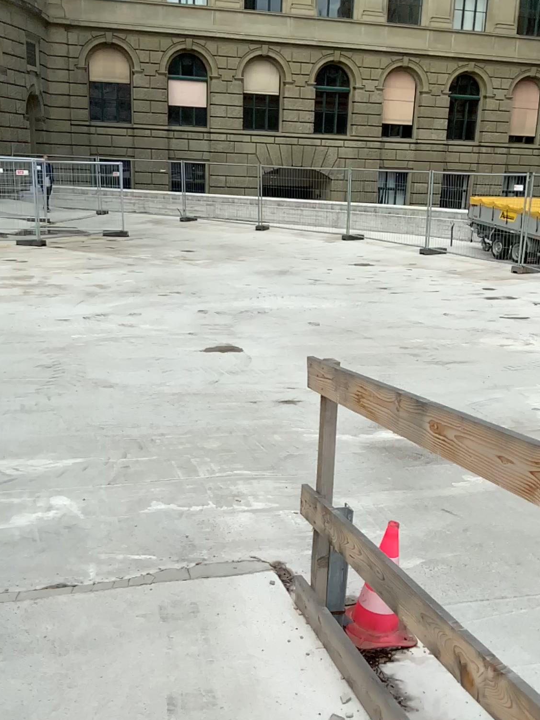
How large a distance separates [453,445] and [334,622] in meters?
1.48

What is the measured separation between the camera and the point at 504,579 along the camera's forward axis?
11.5ft

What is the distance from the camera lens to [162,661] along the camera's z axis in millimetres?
2705

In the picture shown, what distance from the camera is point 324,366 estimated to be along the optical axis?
2829 mm

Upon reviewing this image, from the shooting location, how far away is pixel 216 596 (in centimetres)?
321

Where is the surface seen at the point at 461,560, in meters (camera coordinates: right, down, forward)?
(0.93, 0.98, 3.67)

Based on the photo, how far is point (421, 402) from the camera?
202 centimetres

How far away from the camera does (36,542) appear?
3757 millimetres

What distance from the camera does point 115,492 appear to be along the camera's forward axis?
4.39 metres

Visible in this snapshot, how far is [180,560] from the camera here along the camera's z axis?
358 cm

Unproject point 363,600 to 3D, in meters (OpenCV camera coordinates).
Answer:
(0.39, 1.00, 3.13)

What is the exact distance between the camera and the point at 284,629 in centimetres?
294

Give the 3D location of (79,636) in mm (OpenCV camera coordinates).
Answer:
(-723, 1051, 2890)

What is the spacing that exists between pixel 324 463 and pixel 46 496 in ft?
6.57

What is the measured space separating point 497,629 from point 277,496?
1572mm
